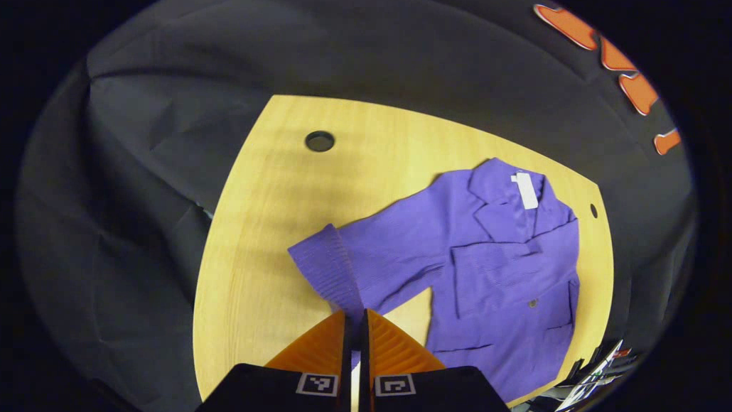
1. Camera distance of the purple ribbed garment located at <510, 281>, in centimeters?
33.7
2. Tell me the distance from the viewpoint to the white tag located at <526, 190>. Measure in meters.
0.448
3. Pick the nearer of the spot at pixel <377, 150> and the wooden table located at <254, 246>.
wooden table located at <254, 246>
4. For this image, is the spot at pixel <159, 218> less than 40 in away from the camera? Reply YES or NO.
YES
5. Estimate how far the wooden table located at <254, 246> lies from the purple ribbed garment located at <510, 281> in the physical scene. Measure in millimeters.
450
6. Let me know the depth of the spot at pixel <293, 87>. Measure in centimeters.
42.9
